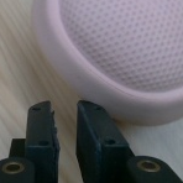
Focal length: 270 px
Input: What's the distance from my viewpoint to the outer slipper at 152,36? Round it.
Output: about 12 cm
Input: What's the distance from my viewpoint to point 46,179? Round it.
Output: about 7 cm
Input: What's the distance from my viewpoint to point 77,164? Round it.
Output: about 13 cm
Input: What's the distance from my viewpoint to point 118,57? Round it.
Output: about 11 cm
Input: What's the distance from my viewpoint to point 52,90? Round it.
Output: about 13 cm
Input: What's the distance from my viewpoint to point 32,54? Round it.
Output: about 14 cm
